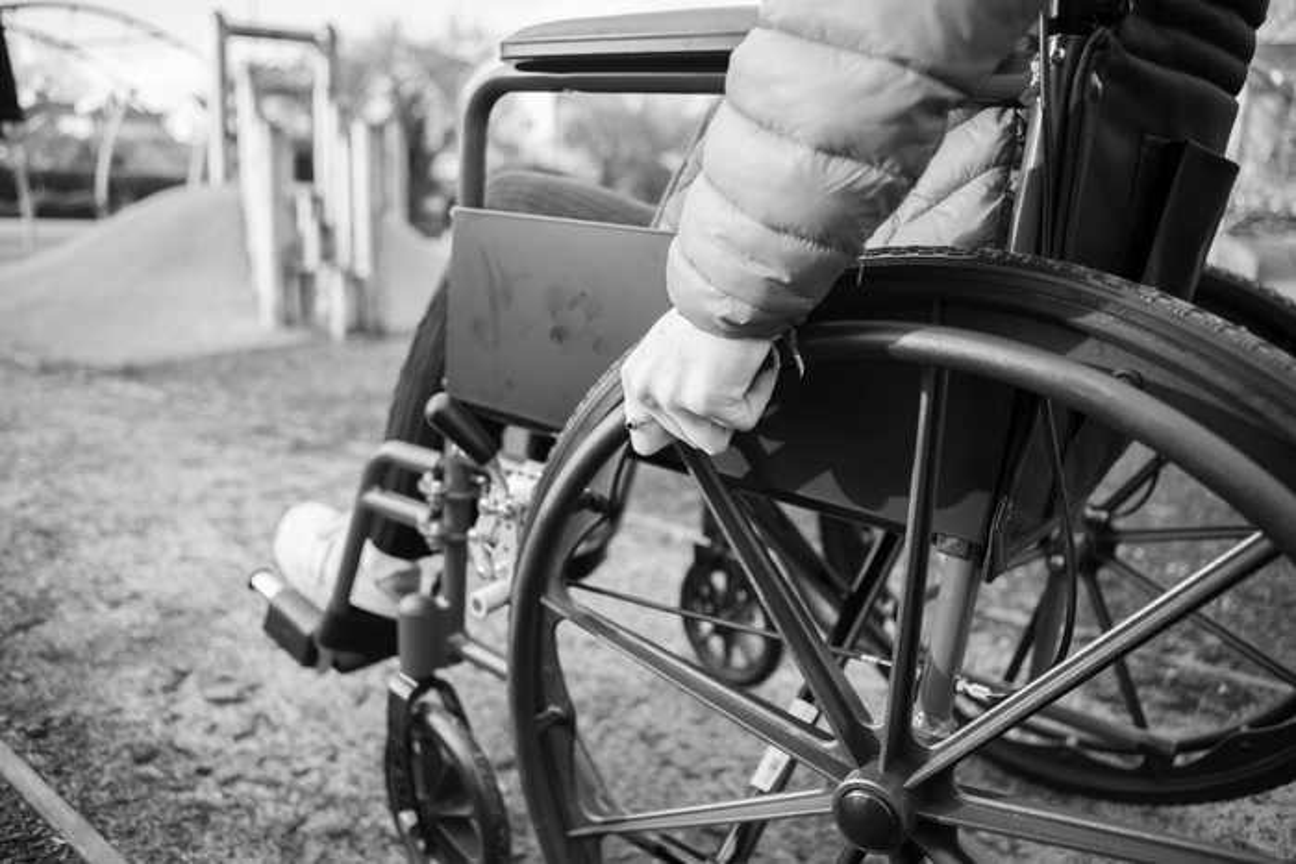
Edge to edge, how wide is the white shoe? Around 119 millimetres.
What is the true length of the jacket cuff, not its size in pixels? Around 89 millimetres.
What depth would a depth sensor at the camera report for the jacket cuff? Around 1028 millimetres.
